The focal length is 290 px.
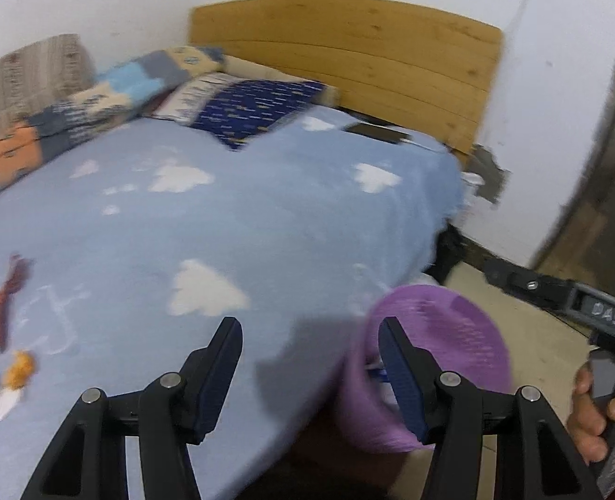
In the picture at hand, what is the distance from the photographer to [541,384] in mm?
579

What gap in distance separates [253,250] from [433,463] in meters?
0.358

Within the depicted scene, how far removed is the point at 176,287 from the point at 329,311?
0.633ft

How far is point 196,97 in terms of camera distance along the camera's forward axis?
29.61 inches

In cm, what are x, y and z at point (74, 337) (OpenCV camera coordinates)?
(-28.1, 10.5, 25.1)

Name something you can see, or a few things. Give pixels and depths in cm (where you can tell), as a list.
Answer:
- orange scrap [18, 366]
- purple plastic basket [461, 334]: 36.3 cm
- phone [375, 133]: 66.3 cm
- wooden headboard [359, 53]: 71.5 cm
- bed [218, 227]: 41.5 cm

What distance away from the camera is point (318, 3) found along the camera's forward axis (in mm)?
684

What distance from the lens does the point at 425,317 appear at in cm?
38.7

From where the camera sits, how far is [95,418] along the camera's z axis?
2.05 inches

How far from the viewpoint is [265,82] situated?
758 millimetres

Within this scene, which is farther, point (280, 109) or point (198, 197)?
point (280, 109)

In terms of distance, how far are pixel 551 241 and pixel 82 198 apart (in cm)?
127.2

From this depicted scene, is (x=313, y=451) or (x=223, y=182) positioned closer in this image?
(x=313, y=451)

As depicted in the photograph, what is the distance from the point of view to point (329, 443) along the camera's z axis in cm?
41.8

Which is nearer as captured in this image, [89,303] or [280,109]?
[89,303]

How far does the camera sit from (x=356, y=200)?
1.602 feet

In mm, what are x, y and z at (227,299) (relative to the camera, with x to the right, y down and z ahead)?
(-93, 58, 326)

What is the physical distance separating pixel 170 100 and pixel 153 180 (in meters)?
0.470
